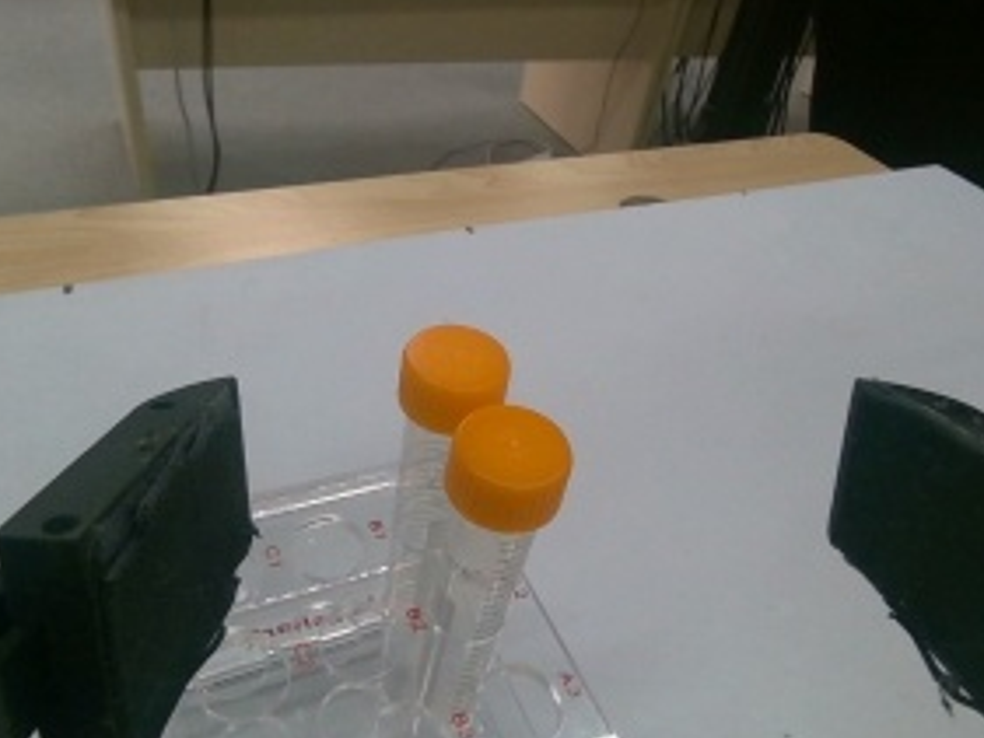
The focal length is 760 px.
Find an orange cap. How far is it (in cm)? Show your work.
Location: (509, 449)
Opposite edges: (492, 530), (523, 407)
Size in pixels = sqrt((523 - 492)^2 + (530 - 407)^2) = 127 px
Actual size ≈ 2.2 cm
Distance from the camera = focal length * actual size / size in pixels = 760 * 2.2 / 127 = 13.2 cm
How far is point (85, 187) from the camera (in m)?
1.692
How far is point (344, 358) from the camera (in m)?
0.323
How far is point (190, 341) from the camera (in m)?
0.319
